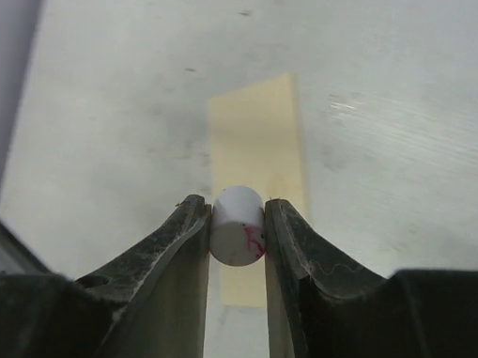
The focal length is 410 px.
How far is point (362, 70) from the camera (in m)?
0.352
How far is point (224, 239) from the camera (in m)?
0.132
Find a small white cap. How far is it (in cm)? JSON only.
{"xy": [238, 225], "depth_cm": 13.1}
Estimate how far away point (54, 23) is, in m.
0.668
